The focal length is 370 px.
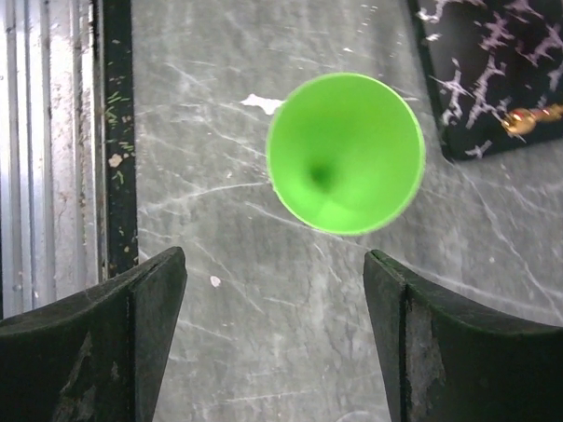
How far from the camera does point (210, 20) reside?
352 millimetres

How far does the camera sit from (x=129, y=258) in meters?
0.365

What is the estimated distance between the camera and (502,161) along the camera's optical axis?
0.357 m

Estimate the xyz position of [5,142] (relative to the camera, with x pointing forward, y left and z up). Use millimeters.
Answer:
(346, 260, 64)

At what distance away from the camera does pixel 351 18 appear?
35.4 cm

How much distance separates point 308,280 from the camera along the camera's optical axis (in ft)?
1.160

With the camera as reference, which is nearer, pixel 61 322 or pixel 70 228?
pixel 61 322

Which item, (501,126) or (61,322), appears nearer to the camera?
(61,322)

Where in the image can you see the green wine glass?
(344, 155)

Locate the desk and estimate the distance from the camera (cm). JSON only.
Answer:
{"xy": [505, 271], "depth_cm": 35.7}

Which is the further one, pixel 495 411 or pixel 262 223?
pixel 262 223

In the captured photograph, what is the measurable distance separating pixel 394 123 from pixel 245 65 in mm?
200

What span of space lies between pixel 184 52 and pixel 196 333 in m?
0.269

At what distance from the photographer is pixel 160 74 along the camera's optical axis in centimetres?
35.1

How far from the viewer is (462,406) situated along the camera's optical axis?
7.2 cm

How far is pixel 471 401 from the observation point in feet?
0.226

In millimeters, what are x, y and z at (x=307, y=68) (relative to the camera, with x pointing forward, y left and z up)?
(353, -25, 138)

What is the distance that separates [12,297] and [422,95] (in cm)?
43.8

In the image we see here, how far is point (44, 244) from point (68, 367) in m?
0.338
